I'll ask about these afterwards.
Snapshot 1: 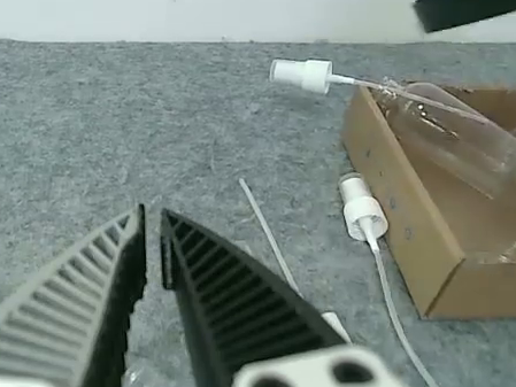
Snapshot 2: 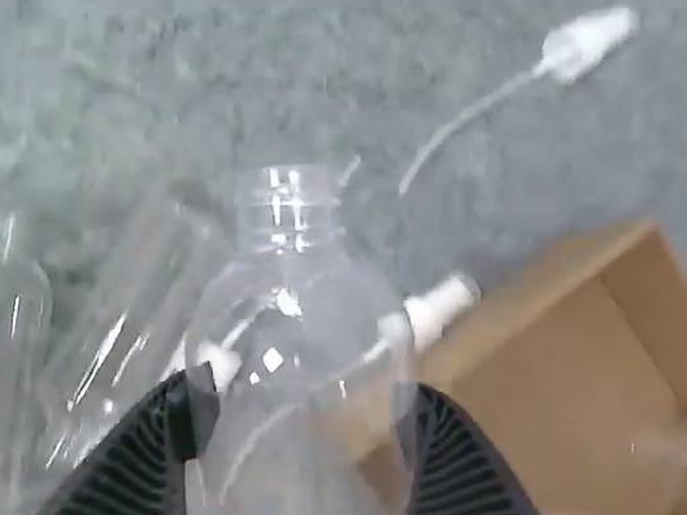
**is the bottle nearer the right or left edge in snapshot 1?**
right

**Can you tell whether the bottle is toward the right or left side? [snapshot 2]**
left

